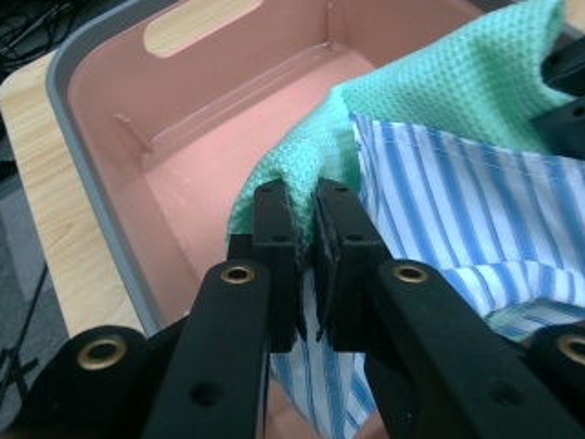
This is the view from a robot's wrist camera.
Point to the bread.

can't see any bread

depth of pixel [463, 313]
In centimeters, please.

6.6 cm

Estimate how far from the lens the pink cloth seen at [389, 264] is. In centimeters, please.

can't see any pink cloth

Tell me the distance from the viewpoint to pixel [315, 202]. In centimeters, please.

10.5 cm

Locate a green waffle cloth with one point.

[470, 90]

